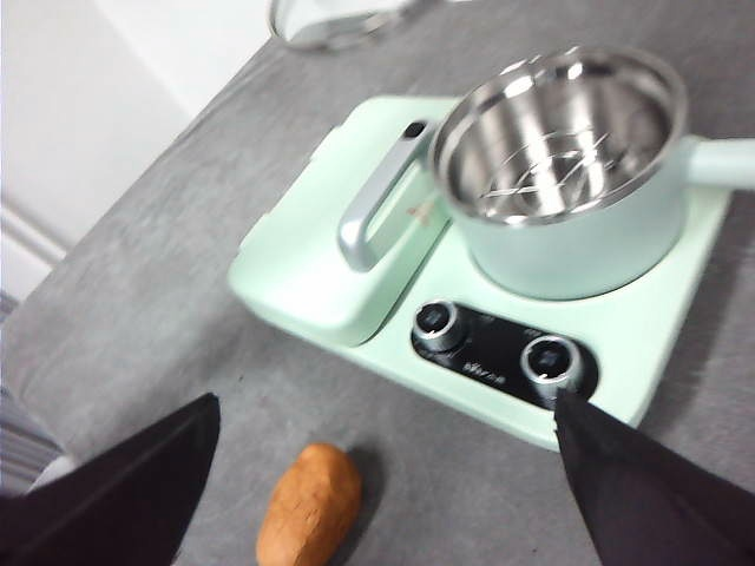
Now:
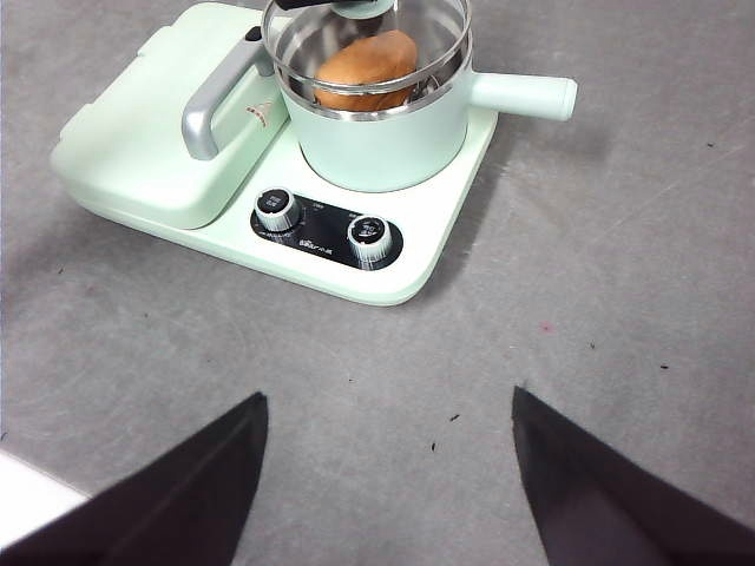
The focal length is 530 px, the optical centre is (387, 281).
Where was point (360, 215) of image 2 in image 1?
[540, 334]
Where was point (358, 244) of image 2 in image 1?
[536, 378]
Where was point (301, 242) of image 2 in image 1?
[467, 365]
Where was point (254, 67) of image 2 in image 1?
[415, 163]
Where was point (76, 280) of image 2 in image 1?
[253, 388]
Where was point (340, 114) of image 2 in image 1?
[507, 220]
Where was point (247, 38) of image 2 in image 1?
[406, 134]
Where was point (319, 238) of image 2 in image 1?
[488, 361]
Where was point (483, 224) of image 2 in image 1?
[720, 333]
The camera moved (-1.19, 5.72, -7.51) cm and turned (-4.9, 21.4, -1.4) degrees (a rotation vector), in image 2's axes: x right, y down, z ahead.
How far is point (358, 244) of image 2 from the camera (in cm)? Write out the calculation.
In image 1: (536, 378)
Lens distortion: small
With the camera's turn undone = (536, 378) rotated by (4.9, -21.4, 1.4) degrees = (332, 330)
Shift in y = 330 − 244 = 86 px
Pixels from centre = 330 − 281 = 49 px
Depth = (focal length × move down − pixels from centre × move ahead) ÷ shift = (530 × 5.72 − 49 × (-7.51)) ÷ 86 = (3031.6 − (-367.99)) ÷ 86 = 3399.59 ÷ 86 = 39.5 cm
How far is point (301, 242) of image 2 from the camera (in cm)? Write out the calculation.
In image 1: (467, 365)
Lens distortion: small
With the camera's turn undone = (467, 365) rotated by (4.9, -21.4, 1.4) degrees = (265, 319)
Shift in y = 319 − 242 = 77 px
Pixels from centre = 319 − 281 = 38 px
Depth = (focal length × move down − pixels from centre × move ahead) ÷ shift = (530 × 5.72 − 38 × (-7.51)) ÷ 77 = (3031.6 − (-285.38)) ÷ 77 = 3316.98 ÷ 77 = 43.1 cm
